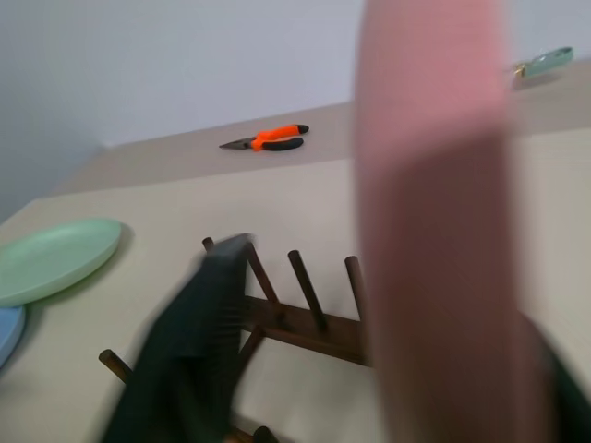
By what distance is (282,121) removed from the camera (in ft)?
2.115

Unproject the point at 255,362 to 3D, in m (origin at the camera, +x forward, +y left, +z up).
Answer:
(0.280, 0.027, -0.108)

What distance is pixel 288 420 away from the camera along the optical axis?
23.7cm

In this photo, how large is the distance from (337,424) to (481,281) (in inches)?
7.22

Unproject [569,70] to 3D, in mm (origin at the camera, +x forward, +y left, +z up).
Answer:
(470, -362, 197)

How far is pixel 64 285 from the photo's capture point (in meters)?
0.393

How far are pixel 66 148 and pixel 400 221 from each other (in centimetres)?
96.9

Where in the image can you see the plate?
[435,231]

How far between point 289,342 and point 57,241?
393mm

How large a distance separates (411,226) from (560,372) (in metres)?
0.042

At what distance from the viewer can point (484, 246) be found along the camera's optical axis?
8.7 centimetres

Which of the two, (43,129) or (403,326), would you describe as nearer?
(403,326)

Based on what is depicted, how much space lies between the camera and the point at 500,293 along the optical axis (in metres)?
0.079

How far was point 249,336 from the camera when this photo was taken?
0.290m

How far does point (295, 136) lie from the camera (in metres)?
0.572

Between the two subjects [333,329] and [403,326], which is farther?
[333,329]

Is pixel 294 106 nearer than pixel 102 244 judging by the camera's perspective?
No

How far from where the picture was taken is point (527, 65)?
45.9 centimetres
